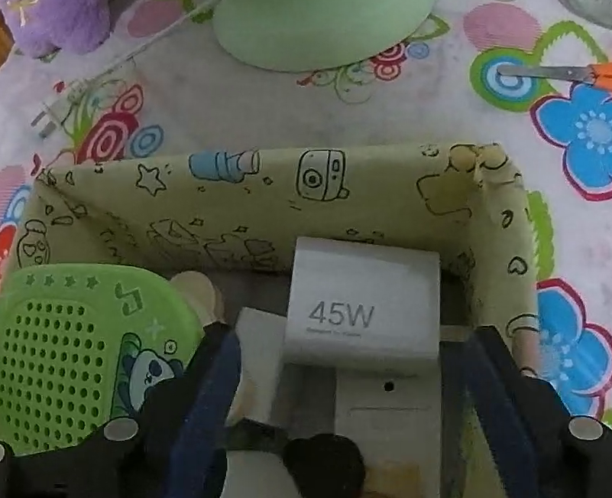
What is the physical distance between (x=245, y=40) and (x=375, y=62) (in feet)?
0.32

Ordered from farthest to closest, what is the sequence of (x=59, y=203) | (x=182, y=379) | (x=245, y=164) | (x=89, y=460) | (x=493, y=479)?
(x=59, y=203), (x=245, y=164), (x=493, y=479), (x=182, y=379), (x=89, y=460)

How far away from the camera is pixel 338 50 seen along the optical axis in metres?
0.29

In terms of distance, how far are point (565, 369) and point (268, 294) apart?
15.2 cm

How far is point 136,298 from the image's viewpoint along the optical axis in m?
0.12

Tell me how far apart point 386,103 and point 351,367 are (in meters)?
0.17

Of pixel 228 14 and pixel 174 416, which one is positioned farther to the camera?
pixel 228 14

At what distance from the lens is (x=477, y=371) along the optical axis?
9.7 centimetres

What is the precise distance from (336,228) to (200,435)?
0.11 metres

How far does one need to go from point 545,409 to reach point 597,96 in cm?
25.5

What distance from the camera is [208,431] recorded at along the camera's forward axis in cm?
9.1

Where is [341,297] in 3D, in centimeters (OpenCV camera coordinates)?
(1.3, 1.8, 16.9)

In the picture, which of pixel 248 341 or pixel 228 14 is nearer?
pixel 248 341

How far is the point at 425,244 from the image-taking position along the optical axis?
18.2 cm

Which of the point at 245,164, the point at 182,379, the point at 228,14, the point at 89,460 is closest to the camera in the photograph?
the point at 89,460

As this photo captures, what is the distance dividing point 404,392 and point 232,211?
100 millimetres

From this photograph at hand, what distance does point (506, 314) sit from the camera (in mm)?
126

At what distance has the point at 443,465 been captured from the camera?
17.2 cm

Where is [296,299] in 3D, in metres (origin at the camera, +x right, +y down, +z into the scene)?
(-0.004, 0.018, 0.168)

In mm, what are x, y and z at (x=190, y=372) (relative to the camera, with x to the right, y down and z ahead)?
(-25, 26, 96)

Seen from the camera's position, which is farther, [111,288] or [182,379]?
[111,288]

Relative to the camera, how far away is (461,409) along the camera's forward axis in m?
0.18

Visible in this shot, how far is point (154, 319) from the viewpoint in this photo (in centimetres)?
12.2
